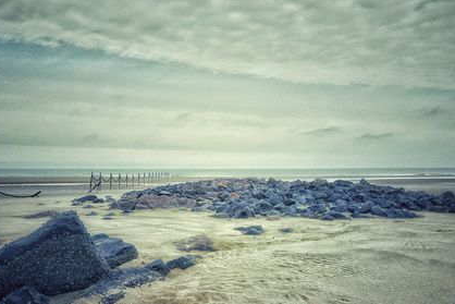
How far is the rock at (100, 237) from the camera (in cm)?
591.4
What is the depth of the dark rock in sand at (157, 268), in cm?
446.1
